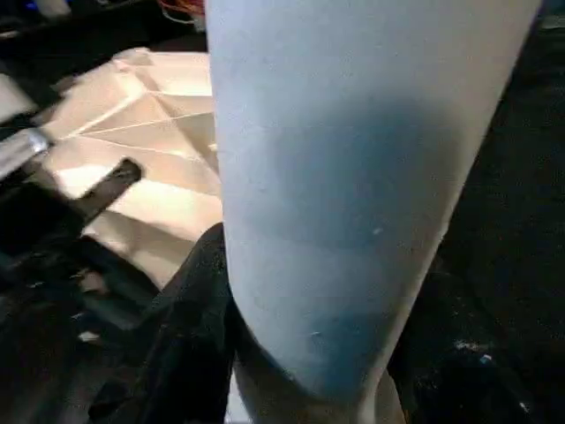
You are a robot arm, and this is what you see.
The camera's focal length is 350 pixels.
| 3D dist the surface at x=323, y=169 to the leg at x=353, y=193 | 0.6 cm |
| the surface at x=57, y=396 z-depth | 20.6 cm |
| the leg at x=353, y=193 depth estimate | 5.0 cm |
| the surface at x=418, y=15 to the surface at x=316, y=382 dist | 6.5 cm |
| the surface at x=357, y=153 depth (from camera) | 4.7 cm |
| camera range gap the surface at x=531, y=349 over the surface at x=323, y=169 | 13.6 cm |
